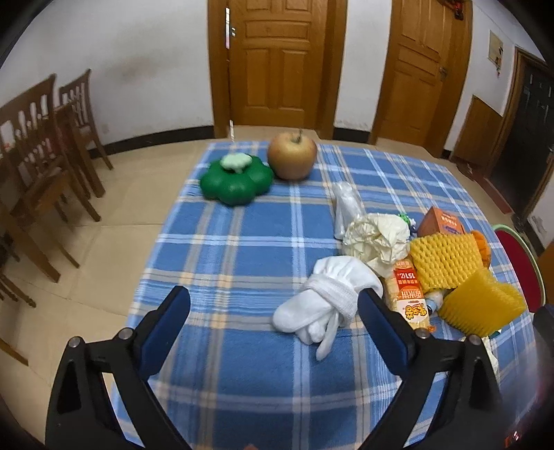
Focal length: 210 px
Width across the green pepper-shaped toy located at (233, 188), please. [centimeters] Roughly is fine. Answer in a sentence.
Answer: The true width of the green pepper-shaped toy located at (233, 188) is 8 centimeters.
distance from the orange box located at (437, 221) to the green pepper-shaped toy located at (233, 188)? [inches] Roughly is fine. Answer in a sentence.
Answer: A straight line from the orange box located at (437, 221) to the green pepper-shaped toy located at (233, 188) would be 9 inches long.
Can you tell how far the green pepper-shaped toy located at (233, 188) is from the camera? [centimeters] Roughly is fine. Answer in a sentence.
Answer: The estimated depth of the green pepper-shaped toy located at (233, 188) from the camera is 24 centimeters.
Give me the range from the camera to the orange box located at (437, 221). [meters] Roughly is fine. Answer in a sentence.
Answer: The estimated depth of the orange box located at (437, 221) from the camera is 0.18 meters.
